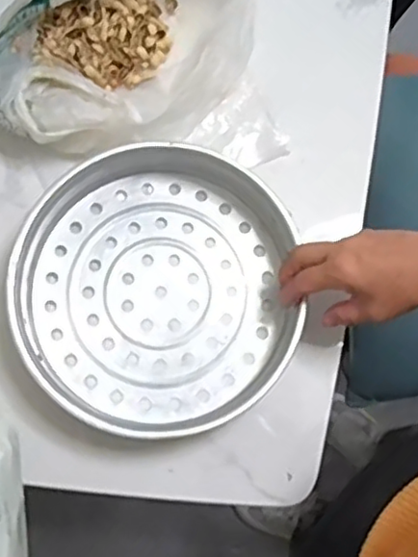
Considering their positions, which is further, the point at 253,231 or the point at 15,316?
the point at 253,231

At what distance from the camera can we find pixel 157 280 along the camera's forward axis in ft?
2.081

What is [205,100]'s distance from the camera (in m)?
0.655

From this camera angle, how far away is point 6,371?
23.82 inches

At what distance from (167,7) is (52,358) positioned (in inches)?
15.48

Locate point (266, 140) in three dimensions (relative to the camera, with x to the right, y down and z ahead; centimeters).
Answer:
(6.0, -14.3, 66.4)

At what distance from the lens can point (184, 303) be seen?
2.073ft

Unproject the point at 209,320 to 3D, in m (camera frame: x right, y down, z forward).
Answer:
(0.000, 0.040, 0.631)

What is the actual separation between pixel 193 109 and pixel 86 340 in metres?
0.254

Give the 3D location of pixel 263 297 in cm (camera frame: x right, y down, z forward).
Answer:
(5.3, 1.8, 63.8)

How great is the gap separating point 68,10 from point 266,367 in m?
0.421

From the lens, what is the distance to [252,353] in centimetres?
62.6

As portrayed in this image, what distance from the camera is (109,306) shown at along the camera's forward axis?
2.065ft

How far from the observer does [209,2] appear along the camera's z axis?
681 mm

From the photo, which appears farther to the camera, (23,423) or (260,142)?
(260,142)

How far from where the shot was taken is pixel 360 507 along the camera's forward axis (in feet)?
1.649

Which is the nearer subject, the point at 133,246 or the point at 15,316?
the point at 15,316

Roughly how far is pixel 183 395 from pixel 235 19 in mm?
384

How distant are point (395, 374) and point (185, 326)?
1.127ft

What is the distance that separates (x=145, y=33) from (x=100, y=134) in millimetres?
138

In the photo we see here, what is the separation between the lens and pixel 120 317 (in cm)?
62.8
